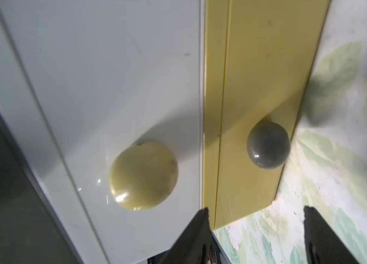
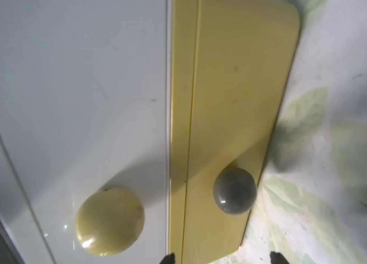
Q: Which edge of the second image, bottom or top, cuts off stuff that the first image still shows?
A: bottom
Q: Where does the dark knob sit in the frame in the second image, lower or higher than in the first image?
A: lower
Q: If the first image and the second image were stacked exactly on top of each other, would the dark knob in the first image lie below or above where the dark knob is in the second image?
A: above
